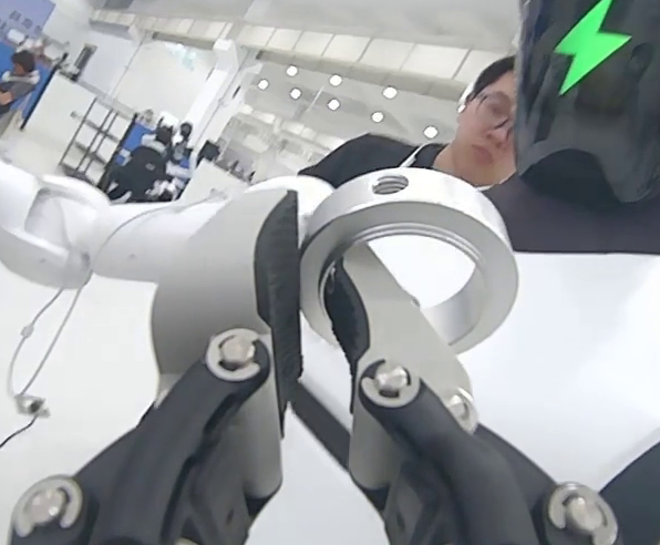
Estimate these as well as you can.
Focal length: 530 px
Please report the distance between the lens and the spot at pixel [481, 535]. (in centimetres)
6.7 cm
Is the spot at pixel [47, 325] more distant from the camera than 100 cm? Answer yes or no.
Yes
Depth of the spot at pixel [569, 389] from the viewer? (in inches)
10.1 in
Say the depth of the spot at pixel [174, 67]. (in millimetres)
7460 mm
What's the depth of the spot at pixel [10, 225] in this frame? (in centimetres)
53.9 cm
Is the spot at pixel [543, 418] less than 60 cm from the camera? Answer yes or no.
Yes
